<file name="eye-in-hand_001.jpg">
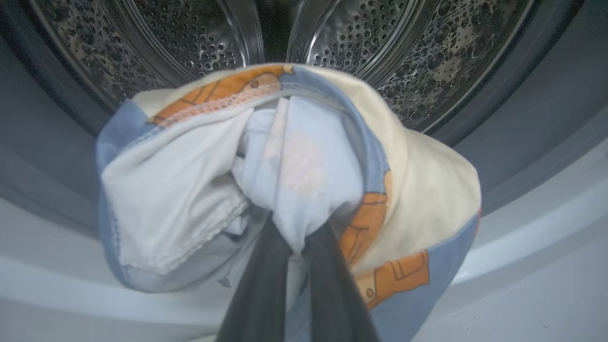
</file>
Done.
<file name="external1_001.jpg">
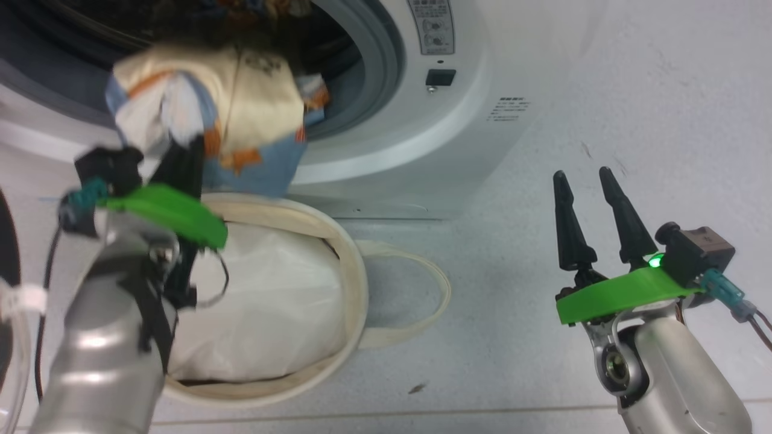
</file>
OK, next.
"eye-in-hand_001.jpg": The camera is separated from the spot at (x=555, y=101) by 11.1 cm.
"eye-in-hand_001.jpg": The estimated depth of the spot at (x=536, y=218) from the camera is 16.6 cm.
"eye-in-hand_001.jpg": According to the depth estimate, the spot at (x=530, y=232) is 17.0 cm from the camera.
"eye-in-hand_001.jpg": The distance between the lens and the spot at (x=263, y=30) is 32.8 cm.
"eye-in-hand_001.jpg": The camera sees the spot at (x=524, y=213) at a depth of 16.4 cm.
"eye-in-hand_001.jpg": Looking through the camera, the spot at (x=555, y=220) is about 16.2 cm away.
